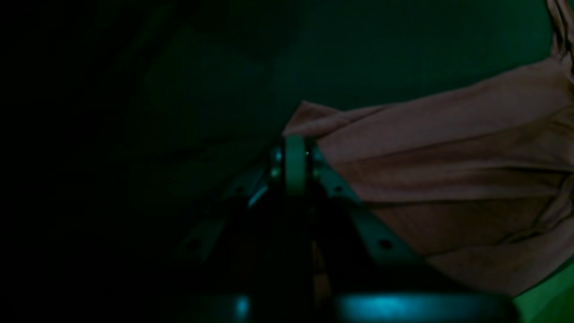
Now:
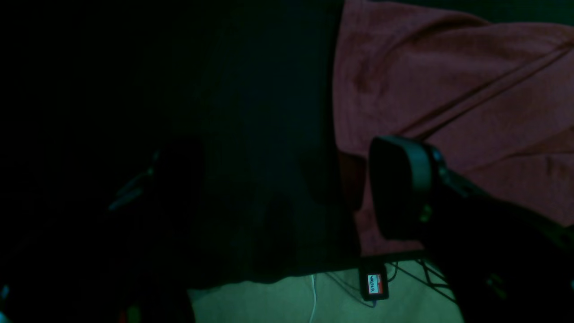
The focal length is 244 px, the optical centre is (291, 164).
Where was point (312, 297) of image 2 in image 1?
out of view
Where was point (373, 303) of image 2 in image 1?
out of view
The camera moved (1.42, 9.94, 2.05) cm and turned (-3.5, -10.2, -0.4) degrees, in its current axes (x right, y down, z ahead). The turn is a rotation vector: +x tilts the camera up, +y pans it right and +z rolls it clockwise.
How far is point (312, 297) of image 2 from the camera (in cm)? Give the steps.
In image 1: out of view, so can't triangulate
Depth by eye ≈ 104.1 cm
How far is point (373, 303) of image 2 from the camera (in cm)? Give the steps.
In image 1: out of view, so can't triangulate
Depth by eye ≈ 103.4 cm
